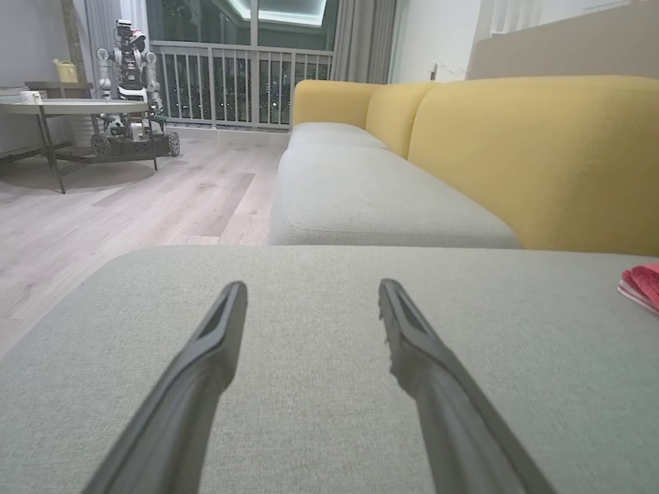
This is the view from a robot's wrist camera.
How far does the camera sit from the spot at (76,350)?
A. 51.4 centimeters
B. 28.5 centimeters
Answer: B
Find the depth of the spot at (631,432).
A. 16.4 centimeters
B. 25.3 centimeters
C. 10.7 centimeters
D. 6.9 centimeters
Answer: B
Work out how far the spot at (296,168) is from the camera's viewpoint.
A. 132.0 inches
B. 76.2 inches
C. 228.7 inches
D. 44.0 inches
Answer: D
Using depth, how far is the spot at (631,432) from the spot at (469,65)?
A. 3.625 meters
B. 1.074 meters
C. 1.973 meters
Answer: C
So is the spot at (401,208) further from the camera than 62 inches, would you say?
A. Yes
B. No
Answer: B
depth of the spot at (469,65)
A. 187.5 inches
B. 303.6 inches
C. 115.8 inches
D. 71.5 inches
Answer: D
